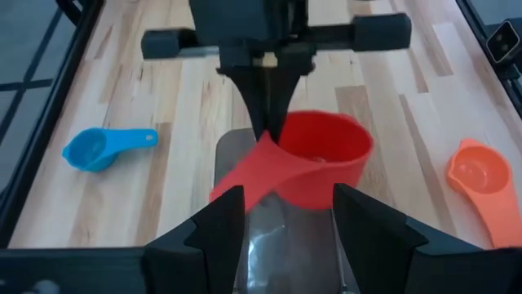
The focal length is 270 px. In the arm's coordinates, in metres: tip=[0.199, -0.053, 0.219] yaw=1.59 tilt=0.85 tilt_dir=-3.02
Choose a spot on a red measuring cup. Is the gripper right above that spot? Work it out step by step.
Red measuring cup: pixel (292, 175)
Where the gripper would land: (296, 258)
Gap right in the image ≈ 0.002 m
Gap up in the image ≈ 0.031 m
Image right, in the arm's axes = (cos(yaw), sin(yaw)) = (cos(1.59), sin(1.59)) = (-0.019, 1.000)
Image up, in the arm's axes = (-sin(yaw), cos(yaw)) = (-1.000, -0.019)
Move = gap right × image right + gap up × image up = 0.002 × (-0.019, 1.000) + 0.031 × (-1.000, -0.019) = (-0.031, 0.001) m
Goal = tip + move = (0.199, -0.053) + (-0.031, 0.001) = (0.168, -0.052) m
Length of the move = √((-0.031)² + 0.001²) = 0.031 m
Lined up (within 0.02 m)? 0.031 ≥ 0.02, so no
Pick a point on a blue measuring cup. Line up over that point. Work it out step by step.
Blue measuring cup: pixel (91, 151)
Where the gripper would land: (296, 258)
Gap right in the image ≈ -0.314 m
Gap up in the image ≈ 0.162 m
Image right, in the arm's axes = (cos(yaw), sin(yaw)) = (cos(1.59), sin(1.59)) = (-0.019, 1.000)
Image up, in the arm's axes = (-sin(yaw), cos(yaw)) = (-1.000, -0.019)
Move = gap right × image right + gap up × image up = -0.314 × (-0.019, 1.000) + 0.162 × (-1.000, -0.019) = (-0.156, -0.317) m
Goal = tip + move = (0.199, -0.053) + (-0.156, -0.317) = (0.043, -0.370) m
Length of the move = √((-0.156)² + (-0.317)²) = 0.353 m
Lined up before the move (within 0.02 m)? 0.353 ≥ 0.02, so no
